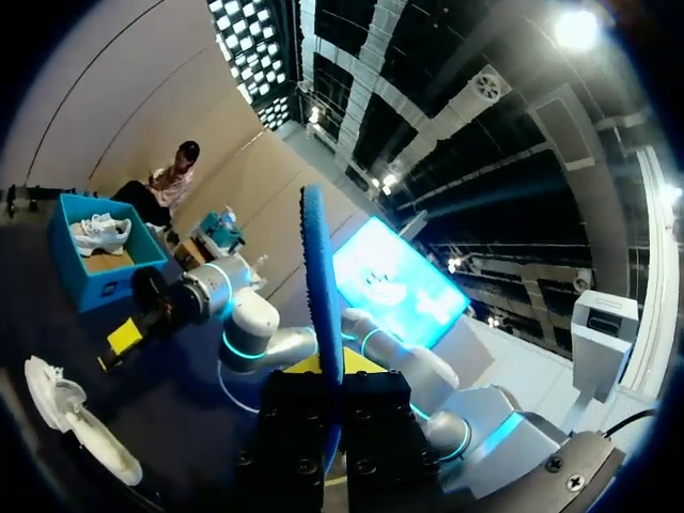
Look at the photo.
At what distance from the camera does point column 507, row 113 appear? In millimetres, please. 2296 mm
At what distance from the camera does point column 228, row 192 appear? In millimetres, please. 2317 mm
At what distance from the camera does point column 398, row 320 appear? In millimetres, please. 1552 mm
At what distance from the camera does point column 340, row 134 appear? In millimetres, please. 6122 mm
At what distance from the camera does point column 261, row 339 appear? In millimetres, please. 397 mm
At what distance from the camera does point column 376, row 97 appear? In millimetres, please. 4054 mm
